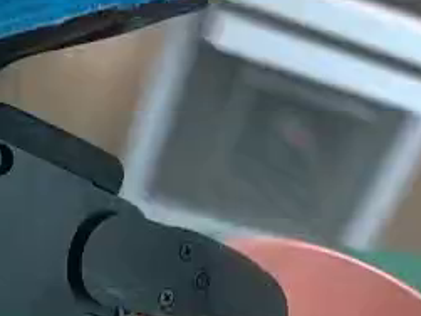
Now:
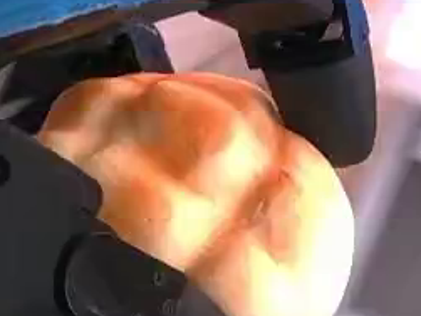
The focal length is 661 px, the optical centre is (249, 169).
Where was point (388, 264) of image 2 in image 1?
[181, 148]
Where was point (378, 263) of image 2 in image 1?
[171, 147]
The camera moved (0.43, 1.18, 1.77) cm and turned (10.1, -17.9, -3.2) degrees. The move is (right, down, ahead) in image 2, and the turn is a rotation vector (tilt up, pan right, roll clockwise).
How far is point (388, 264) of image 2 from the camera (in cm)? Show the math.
In image 1: (181, 148)
Lens distortion: small
Corrected for the turn = (181, 148) rotated by (-10.1, 17.9, 3.2) degrees = (389, 269)
Disparity in y = 269 - 264 = 5 px, too small to triangulate
Estimated depth ≈ 130.2 cm
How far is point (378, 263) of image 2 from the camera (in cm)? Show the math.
In image 1: (171, 147)
Lens distortion: small
Corrected for the turn = (171, 147) rotated by (-10.1, 17.9, 3.2) degrees = (378, 267)
Disparity in y = 267 - 263 = 4 px, too small to triangulate
Estimated depth ≈ 130.0 cm
